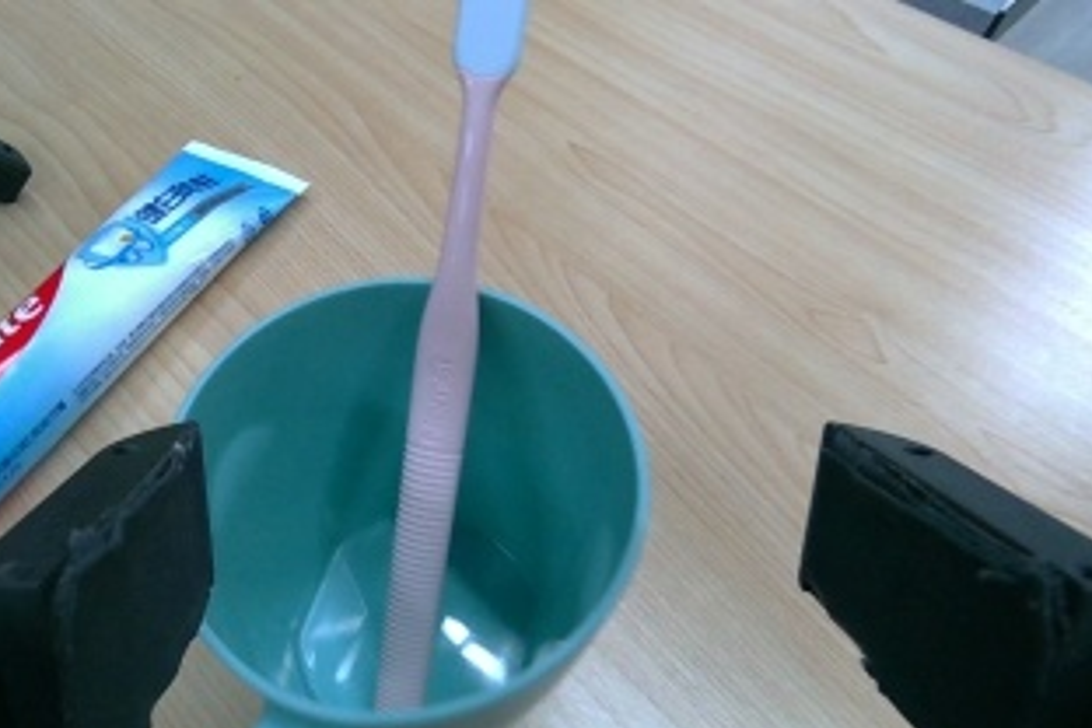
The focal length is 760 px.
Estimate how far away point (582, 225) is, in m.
0.307
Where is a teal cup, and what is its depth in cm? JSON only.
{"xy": [299, 400], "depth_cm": 17.7}
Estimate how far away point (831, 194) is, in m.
0.315
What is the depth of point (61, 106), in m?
0.354
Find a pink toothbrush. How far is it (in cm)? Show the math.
Pixel: (442, 383)
Edge pixels: (417, 349), (473, 357)
Apparent size = sqrt((473 - 417)**2 + (357 - 349)**2) = 57 px
Actual size ~ 1.2 cm
Distance = focal length * actual size / apparent size = 760 * 1.2 / 57 = 16.0 cm
